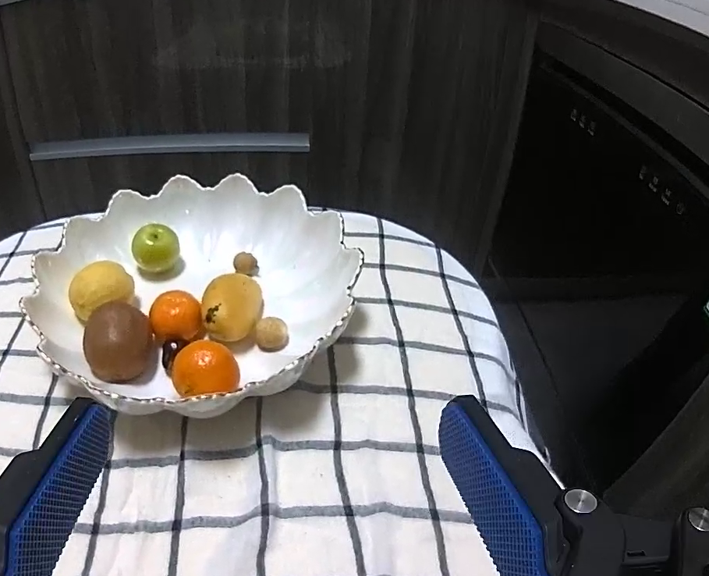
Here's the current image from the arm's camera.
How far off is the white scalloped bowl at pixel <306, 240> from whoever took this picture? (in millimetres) 456 millimetres
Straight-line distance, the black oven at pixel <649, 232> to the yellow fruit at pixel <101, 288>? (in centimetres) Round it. 61 centimetres
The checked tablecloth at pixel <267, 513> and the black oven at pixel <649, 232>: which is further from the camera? the black oven
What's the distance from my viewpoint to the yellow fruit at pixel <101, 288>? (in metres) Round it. 0.36 metres
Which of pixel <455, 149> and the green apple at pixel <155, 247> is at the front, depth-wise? the green apple at pixel <155, 247>
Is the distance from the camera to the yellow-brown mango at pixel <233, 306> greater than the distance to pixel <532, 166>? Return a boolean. false
